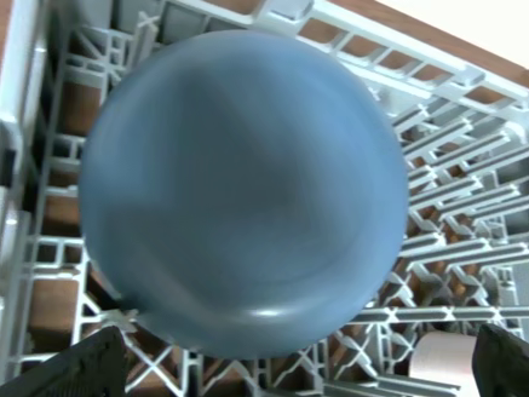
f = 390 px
What distance is the large dark blue bowl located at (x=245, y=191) from the robot's fingertips?
[A] 8.0 inches
[B] 2.6 inches
[C] 1.5 inches
[D] 4.6 inches
Answer:
[D] 4.6 inches
